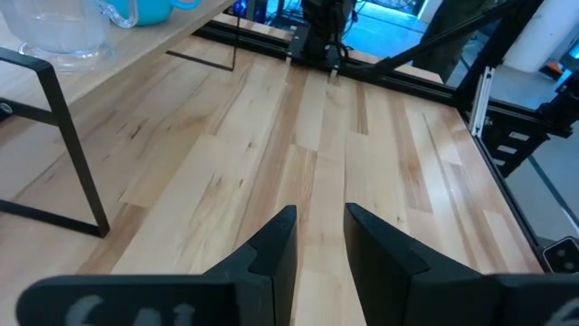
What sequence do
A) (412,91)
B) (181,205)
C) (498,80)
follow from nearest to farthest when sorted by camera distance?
(181,205), (412,91), (498,80)

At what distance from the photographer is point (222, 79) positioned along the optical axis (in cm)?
55.2

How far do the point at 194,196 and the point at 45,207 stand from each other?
143 mm

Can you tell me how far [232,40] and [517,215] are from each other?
64.3 cm

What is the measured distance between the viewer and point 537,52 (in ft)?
11.437

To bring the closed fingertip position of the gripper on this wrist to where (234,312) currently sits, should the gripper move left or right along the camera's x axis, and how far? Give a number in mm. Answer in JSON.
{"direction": "left", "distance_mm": 17}

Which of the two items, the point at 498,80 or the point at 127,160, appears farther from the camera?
the point at 498,80

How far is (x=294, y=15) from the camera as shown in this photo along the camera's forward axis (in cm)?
268.6

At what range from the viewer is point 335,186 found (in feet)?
1.349

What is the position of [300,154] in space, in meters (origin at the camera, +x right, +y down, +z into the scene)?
(0.013, -0.018, 0.446)

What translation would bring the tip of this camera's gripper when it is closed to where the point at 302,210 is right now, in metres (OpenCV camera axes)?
(0.003, 0.036, 0.257)

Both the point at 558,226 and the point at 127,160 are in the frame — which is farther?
the point at 558,226

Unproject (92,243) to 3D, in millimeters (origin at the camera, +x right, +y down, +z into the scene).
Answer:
(-192, 74, 279)

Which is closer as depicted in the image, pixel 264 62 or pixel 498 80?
pixel 264 62

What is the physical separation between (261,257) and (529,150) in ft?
2.915

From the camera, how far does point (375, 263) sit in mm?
76

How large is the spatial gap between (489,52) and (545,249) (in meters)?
0.419

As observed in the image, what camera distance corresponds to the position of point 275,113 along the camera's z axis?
0.509 meters

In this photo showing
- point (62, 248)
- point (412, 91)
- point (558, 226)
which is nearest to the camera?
point (62, 248)

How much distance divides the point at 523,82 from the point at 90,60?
14.280 ft

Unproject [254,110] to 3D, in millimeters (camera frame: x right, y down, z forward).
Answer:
(-65, -96, 505)

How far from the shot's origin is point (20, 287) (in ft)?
0.786

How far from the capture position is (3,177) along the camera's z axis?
12.07 inches

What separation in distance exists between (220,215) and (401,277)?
11.54 inches

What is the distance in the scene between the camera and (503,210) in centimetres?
45.5

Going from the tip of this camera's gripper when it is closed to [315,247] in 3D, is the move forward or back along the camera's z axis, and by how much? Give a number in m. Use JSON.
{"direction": "forward", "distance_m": 0.222}

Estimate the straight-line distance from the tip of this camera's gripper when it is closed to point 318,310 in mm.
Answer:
210
